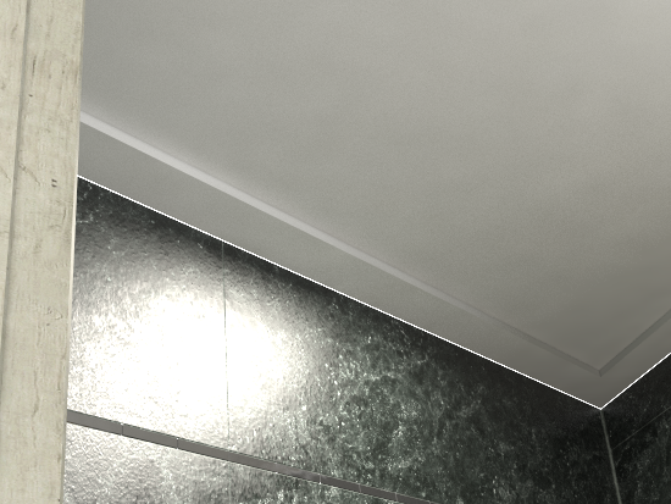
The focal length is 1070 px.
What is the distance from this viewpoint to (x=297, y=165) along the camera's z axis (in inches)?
109

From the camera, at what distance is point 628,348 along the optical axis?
3772 millimetres

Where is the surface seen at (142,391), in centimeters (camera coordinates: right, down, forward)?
(-42, 32, 255)

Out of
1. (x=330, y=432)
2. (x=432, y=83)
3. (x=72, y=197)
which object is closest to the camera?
(x=72, y=197)

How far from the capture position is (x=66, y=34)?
1.23 meters

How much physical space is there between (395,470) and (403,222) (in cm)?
71

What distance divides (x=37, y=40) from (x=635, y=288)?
2.57 meters

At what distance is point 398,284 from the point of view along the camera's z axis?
3.23 meters

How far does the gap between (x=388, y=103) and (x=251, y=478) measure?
0.96 m

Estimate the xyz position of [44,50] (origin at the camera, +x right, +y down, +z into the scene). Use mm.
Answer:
(-287, -203, 1204)

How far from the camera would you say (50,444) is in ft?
3.25

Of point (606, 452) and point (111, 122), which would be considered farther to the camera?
point (606, 452)

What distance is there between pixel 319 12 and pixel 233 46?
204mm

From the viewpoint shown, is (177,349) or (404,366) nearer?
(177,349)

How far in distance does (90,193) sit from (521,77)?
1.04m

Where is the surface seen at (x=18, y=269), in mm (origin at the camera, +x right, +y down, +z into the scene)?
(-278, 18, 1059)

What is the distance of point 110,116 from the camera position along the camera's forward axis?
2.58 metres

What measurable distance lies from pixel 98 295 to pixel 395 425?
0.99 m

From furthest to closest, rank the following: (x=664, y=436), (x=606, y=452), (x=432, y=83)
(x=606, y=452), (x=664, y=436), (x=432, y=83)

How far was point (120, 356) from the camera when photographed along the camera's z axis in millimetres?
2552

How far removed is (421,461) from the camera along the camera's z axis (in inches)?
125

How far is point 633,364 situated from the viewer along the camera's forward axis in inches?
152
